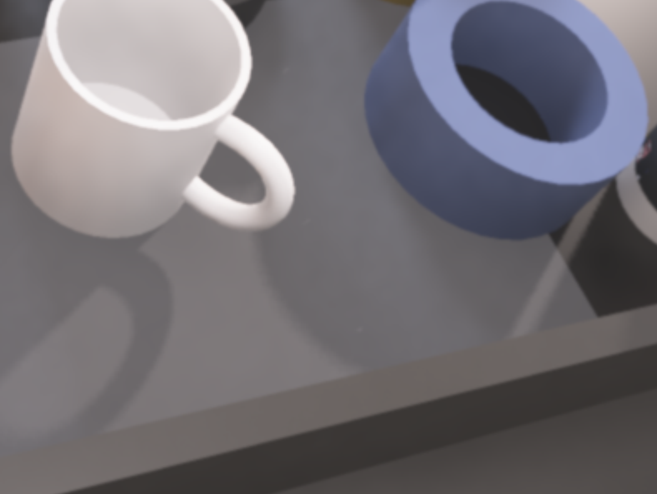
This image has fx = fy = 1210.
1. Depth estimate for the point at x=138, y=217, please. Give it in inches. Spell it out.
Eighteen inches
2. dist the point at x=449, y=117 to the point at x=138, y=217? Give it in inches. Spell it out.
Five inches
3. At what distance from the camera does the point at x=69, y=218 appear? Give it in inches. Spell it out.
Eighteen inches
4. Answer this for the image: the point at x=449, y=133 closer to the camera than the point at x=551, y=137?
Yes
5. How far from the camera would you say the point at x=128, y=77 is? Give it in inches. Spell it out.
Nineteen inches
